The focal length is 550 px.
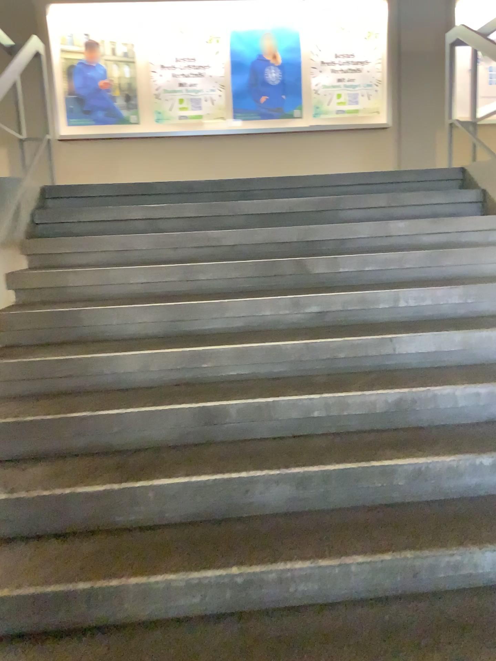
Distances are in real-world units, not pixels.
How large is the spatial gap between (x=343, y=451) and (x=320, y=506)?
212mm

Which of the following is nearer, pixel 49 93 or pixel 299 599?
pixel 299 599

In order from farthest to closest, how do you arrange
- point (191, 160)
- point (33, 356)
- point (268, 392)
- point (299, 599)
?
point (191, 160)
point (33, 356)
point (268, 392)
point (299, 599)

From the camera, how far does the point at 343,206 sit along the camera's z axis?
11.1 feet

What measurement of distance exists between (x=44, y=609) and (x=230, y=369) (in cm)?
111

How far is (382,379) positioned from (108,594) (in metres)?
1.33

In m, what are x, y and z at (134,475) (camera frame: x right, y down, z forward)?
(-0.39, 0.53, 1.91)

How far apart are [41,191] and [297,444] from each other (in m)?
2.49

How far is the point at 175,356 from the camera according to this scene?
2.39 meters

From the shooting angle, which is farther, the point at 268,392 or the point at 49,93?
the point at 49,93

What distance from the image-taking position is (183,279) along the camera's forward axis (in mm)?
2869

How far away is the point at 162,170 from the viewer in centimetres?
379

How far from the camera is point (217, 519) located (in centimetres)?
190

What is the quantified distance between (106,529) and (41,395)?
2.24 feet

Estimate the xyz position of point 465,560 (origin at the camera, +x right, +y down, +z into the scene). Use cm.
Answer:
(67, 73, 168)

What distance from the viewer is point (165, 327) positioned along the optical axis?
2.54 metres

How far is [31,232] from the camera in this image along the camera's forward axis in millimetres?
3188

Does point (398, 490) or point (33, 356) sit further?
point (33, 356)

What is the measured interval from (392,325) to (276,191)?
1357 millimetres

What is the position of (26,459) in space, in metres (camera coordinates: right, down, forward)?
(-0.84, 0.52, 2.08)

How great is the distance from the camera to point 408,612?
163cm

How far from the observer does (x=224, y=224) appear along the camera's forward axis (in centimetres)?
333

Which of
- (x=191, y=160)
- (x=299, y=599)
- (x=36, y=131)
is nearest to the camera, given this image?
(x=299, y=599)
